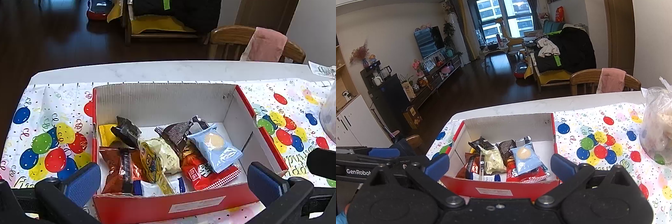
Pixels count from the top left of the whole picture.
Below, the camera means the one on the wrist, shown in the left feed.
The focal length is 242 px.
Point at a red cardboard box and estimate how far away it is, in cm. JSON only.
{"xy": [193, 210], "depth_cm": 34.1}
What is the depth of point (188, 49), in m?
2.202
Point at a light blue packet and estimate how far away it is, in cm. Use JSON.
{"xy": [216, 149], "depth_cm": 39.5}
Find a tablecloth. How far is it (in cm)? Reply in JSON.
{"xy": [48, 144], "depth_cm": 41.7}
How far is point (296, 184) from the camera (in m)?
0.089
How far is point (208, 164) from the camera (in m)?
0.409
